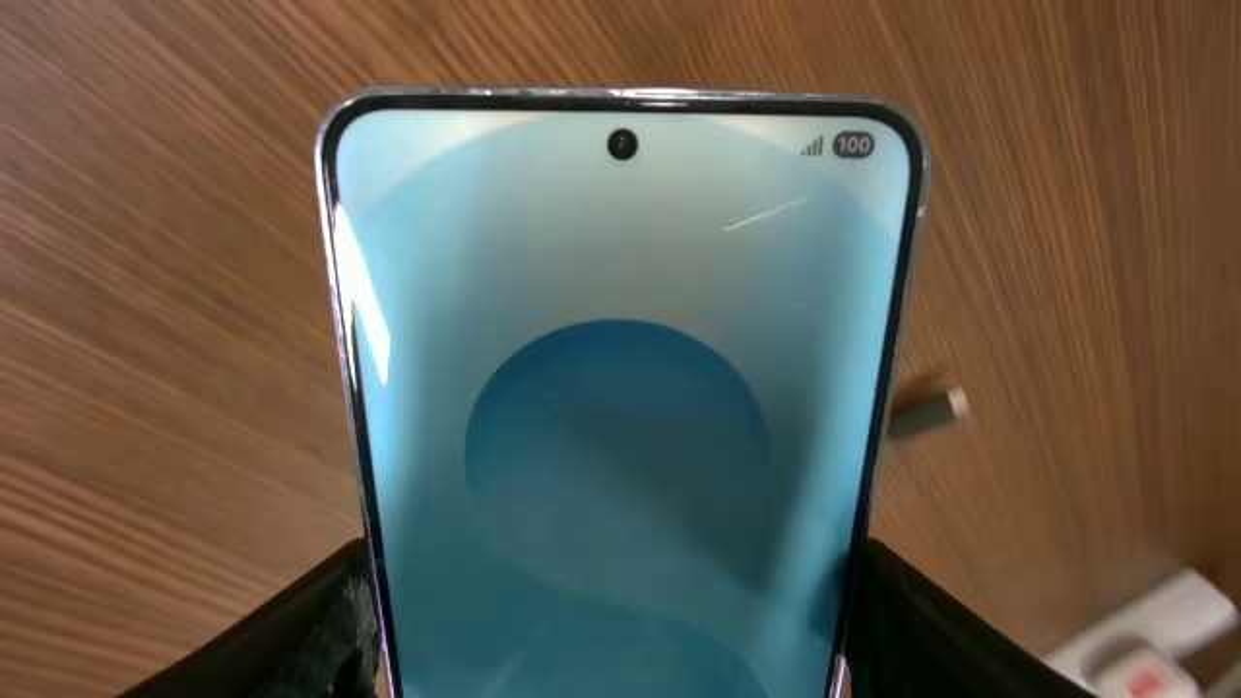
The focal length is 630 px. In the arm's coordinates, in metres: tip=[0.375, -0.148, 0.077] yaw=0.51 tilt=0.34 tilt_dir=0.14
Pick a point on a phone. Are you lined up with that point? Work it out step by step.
Phone: pixel (617, 253)
Where the gripper would land: (615, 573)
Error right in the picture ≈ 0.002 m
Error up in the picture ≈ 0.049 m
Picture right, in the arm's axes = (cos(yaw), sin(yaw)) = (cos(0.51), sin(0.51)) = (0.873, 0.488)
Picture up, in the arm's axes = (-sin(yaw), cos(yaw)) = (-0.488, 0.873)
Move = error right × picture right + error up × picture up = 0.002 × (0.873, 0.488) + 0.049 × (-0.488, 0.873) = (-0.022, 0.044) m
Target = tip + move = (0.375, -0.148) + (-0.022, 0.044) = (0.353, -0.104) m
Length of the move = √((-0.022)² + 0.044²) = 0.049 m
Lined up (within 0.02 m)? 0.049 ≥ 0.02, so no
